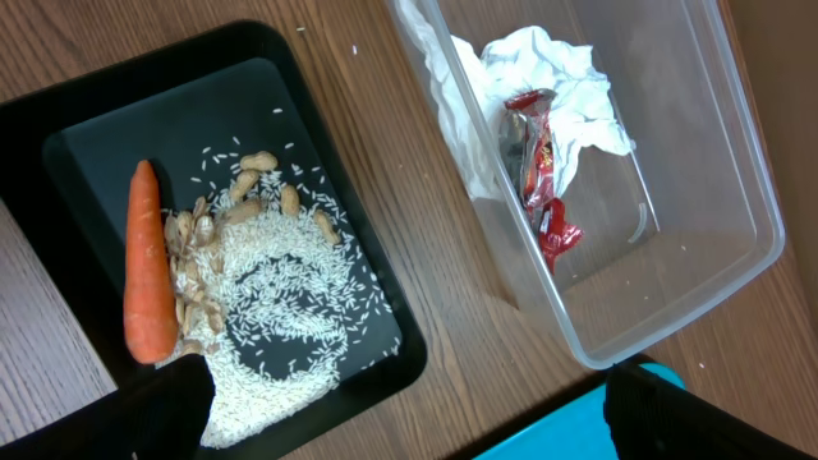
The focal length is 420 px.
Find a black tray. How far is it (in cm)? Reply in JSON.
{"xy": [67, 210], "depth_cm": 27.4}
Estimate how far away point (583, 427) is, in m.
0.383
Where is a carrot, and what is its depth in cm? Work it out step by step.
Location: (148, 306)
Edges: (134, 175), (154, 361)
Size in the image = sqrt((154 - 134)^2 + (361 - 175)^2) = 187 px
Physical size: about 12.6 cm
Depth = focal length * physical size / size in the image = 420 * 12.6 / 187 = 28.3 cm
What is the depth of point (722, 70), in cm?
28.7
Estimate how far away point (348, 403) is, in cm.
31.1
